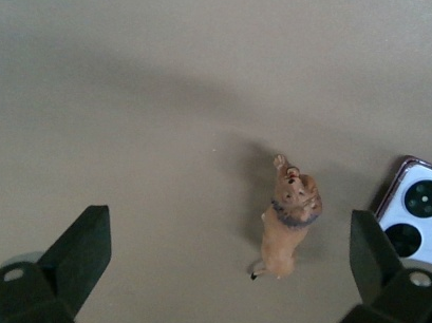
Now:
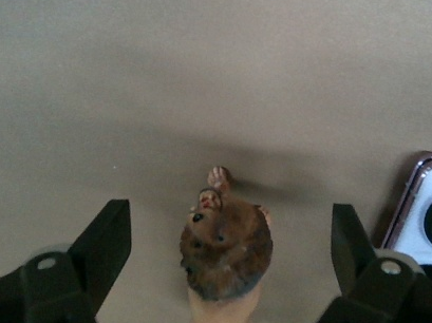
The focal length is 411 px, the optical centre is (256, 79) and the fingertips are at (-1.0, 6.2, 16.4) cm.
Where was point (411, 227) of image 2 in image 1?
[396, 200]
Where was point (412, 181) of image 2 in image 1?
[399, 173]
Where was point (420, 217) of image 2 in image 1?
[402, 195]
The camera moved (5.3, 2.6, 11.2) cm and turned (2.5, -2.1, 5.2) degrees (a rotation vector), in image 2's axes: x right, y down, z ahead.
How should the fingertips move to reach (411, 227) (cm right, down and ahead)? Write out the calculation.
Same point in image 1: (396, 200)
Lens distortion: small
With the camera's turn undone = (396, 200) rotated by (-2.5, 2.1, -5.2) degrees = (427, 207)
Shift in y = 207 - 227 = -20 px
Pixels from centre = 207 - 79 = 128 px
Depth = (focal length · move down - pixels from centre · move ahead) / shift = (411 · 2.6 - 128 · 11.2) / (-20) = (1068.6 - 1433.6) / (-20) = -365 / (-20) = 18.2 cm
Right of the camera = (x - centre x) · depth / focal length = (411 - 256) · 18.2 / 411 = 6.9 cm
Down from the camera = (y - centre y) · depth / focal length = (227 - 79) · 18.2 / 411 = 6.6 cm
From the fingertips = (right, down, depth) - fingertips = (6.9, 6.6, 18.2) - (-1.0, 6.2, 16.4) = (7.9, 0.4, 1.8) cm
Between the fingers? no
